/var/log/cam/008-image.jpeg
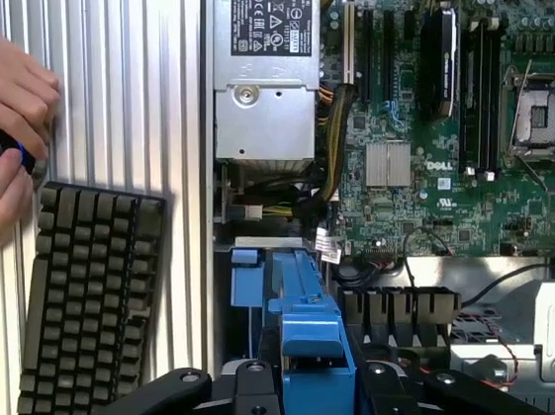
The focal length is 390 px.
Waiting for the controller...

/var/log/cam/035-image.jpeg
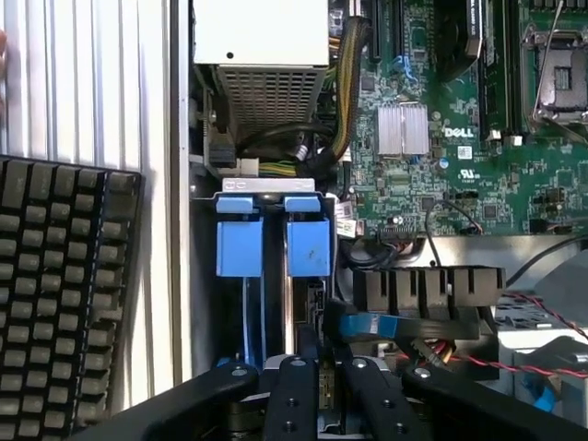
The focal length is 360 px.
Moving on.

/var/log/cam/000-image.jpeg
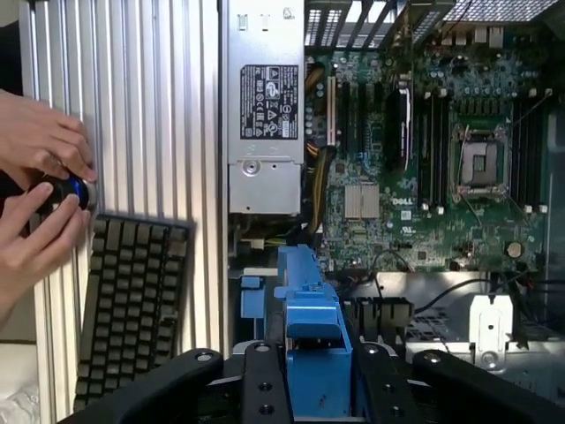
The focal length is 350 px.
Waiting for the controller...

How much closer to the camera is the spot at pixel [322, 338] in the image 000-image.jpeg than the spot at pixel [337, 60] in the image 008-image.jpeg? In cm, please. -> 27.3
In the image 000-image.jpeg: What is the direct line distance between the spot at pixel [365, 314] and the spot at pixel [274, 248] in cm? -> 12.6
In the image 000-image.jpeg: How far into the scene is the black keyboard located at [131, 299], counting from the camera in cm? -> 45.0
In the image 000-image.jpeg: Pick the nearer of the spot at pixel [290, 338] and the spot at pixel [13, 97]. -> spot at pixel [290, 338]
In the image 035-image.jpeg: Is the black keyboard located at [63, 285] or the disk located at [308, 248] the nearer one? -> disk
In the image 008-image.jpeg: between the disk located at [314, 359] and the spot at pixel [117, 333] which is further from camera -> spot at pixel [117, 333]
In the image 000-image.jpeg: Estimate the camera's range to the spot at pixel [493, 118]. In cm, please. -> 45.1
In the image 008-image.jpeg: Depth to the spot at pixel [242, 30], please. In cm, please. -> 24.7
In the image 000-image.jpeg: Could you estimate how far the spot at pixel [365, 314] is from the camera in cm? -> 38.9
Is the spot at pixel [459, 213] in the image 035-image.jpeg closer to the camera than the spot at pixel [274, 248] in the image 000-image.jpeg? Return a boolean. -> true
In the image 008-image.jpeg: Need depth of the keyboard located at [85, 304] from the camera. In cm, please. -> 38.8
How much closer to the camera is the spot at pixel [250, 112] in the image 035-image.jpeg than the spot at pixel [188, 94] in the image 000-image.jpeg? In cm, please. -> 23.7
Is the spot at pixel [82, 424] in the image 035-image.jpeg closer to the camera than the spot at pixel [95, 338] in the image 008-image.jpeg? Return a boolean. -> true
